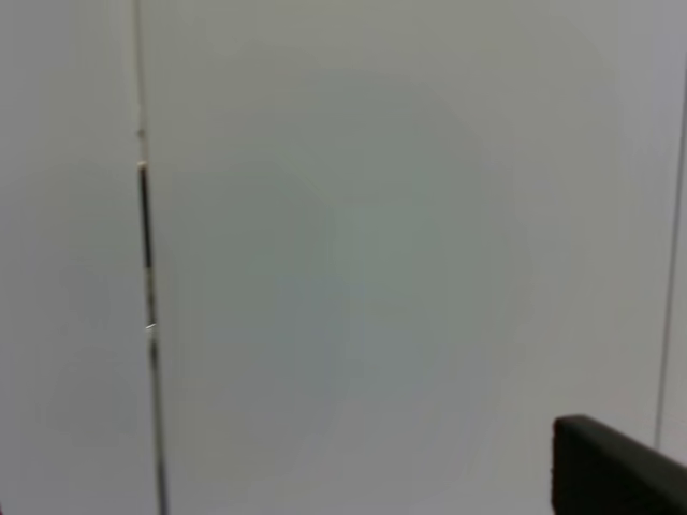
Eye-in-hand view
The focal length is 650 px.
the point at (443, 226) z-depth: 458 millimeters.
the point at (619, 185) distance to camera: 495 millimeters.
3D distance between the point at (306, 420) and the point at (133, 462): 117 millimeters.
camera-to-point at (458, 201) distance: 457 millimeters.
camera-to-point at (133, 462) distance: 433 millimeters.
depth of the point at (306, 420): 463 millimeters.
